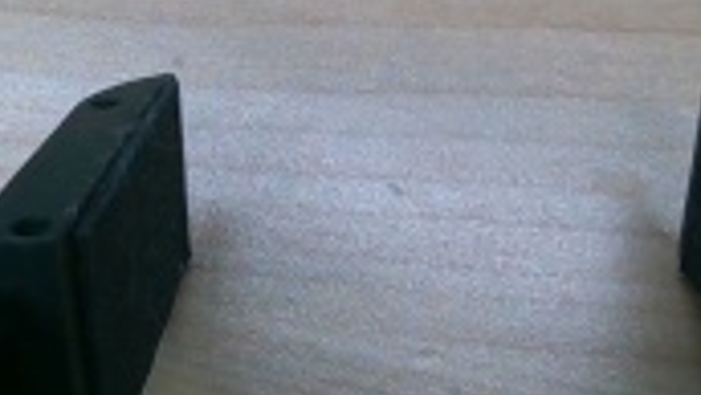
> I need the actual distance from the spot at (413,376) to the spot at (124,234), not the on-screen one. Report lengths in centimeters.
4.1 cm
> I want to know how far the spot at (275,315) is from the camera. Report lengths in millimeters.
103 mm
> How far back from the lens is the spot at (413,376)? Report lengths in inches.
3.9 in
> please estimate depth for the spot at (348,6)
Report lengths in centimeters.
12.0 cm
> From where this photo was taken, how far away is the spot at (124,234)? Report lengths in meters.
0.073 m
